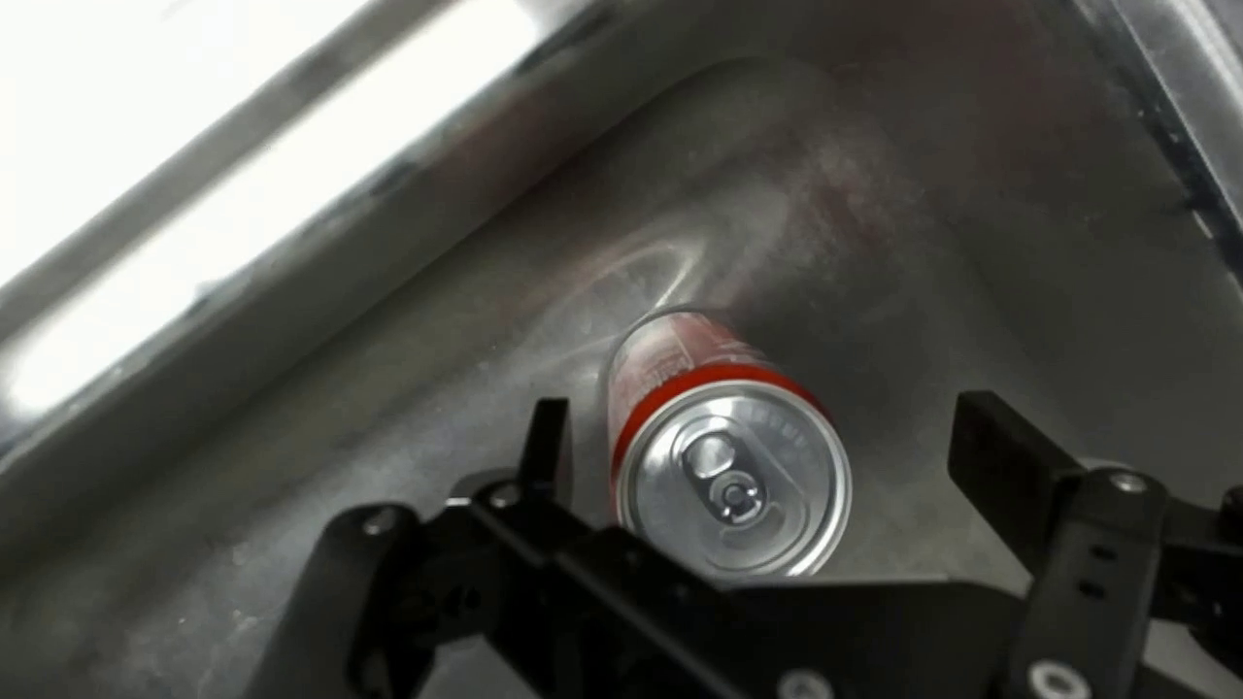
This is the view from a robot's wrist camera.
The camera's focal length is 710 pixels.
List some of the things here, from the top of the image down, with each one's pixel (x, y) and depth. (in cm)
1. metal sink basin: [909, 207]; 24.4 cm
2. red soda can: [723, 462]; 16.1 cm

